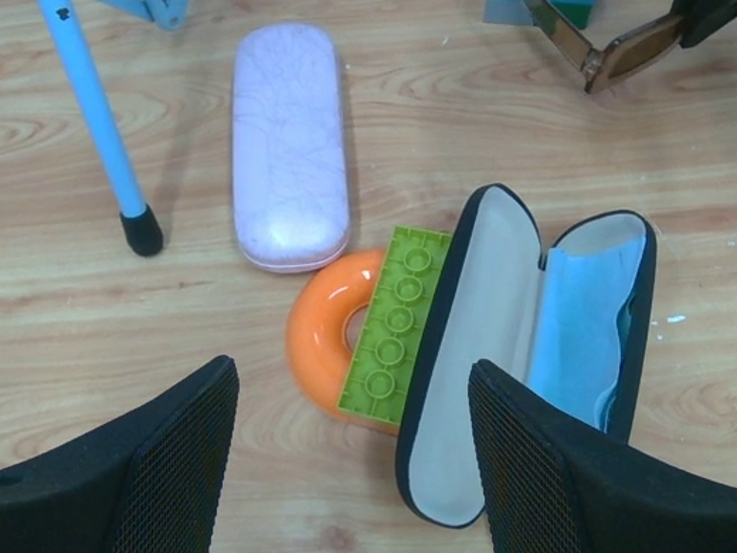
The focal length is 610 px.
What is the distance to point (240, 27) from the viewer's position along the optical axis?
41.6 cm

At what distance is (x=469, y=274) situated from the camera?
276 millimetres

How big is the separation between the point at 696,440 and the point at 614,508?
25.6 cm

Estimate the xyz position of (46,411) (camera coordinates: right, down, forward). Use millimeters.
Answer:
(-170, 71, 313)

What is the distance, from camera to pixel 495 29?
1.303ft

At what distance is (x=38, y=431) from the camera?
30.9 cm

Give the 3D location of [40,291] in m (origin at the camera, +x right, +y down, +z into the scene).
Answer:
(-0.188, 0.009, 0.343)

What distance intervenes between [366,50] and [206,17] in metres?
0.117

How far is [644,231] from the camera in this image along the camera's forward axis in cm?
27.1

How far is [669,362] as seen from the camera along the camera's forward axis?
30.0cm

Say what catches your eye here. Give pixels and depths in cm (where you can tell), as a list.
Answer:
- open black case (512, 341): 28.8 cm
- orange ring (323, 341)
- pink case (291, 148): 32.4 cm
- green brick (396, 325): 29.0 cm

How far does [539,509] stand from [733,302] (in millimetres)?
271

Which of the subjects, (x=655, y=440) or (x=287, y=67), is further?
(x=287, y=67)

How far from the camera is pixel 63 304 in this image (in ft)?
1.113

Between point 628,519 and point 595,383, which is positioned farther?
point 595,383

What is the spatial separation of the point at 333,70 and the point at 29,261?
0.210 m

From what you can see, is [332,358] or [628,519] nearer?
[628,519]

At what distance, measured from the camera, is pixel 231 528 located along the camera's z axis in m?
0.283
